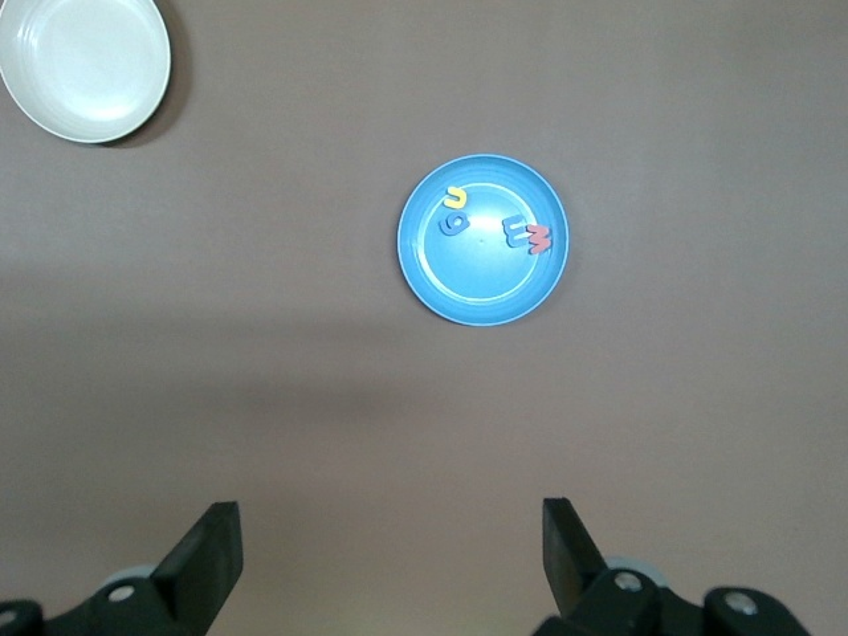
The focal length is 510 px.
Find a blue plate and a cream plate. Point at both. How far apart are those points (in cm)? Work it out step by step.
Blue plate: pixel (484, 285), depth ~ 61.9 cm
Cream plate: pixel (88, 66), depth ~ 59.5 cm
Difference in the image plane ~ 53.2 cm
Depth difference = 61.9 - 59.5 = 2.4 cm
Total distance = sqrt(difference in the image plane**2 + depth difference**2) = sqrt(53.2**2 + 2.4**2) = 53.3 cm
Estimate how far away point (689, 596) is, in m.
0.664
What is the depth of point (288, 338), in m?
0.638
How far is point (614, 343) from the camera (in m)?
0.628
